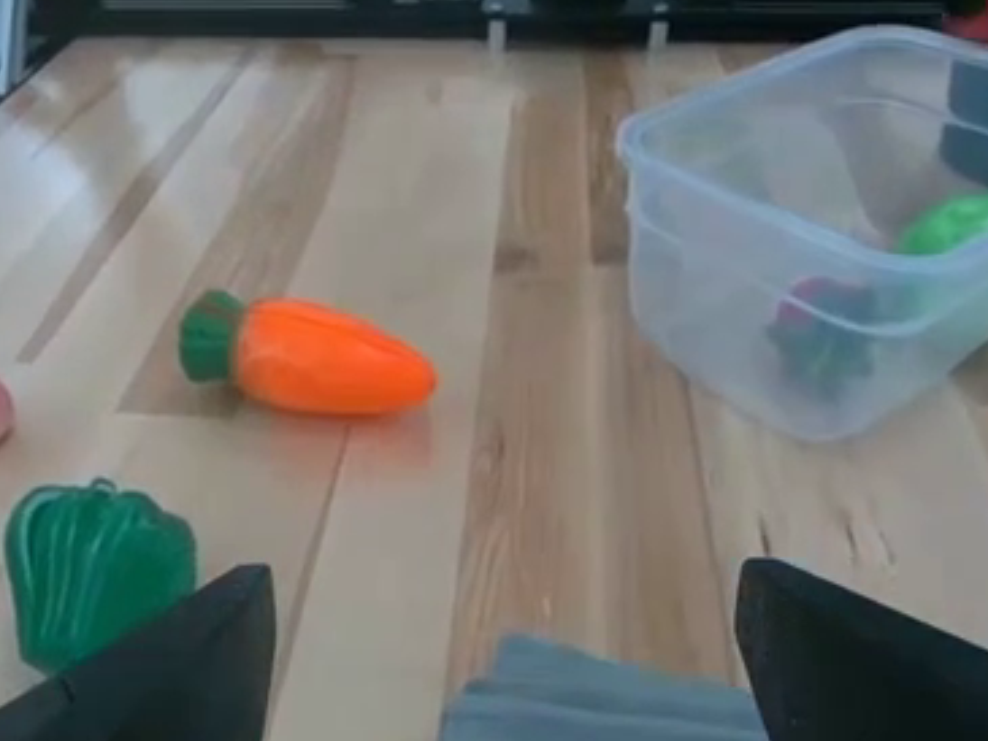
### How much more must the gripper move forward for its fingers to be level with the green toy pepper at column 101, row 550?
It's 4.2 in.

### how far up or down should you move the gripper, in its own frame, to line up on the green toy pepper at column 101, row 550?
It's 2.0 in down.

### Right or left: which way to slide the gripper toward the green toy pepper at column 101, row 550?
Confirmed: left.

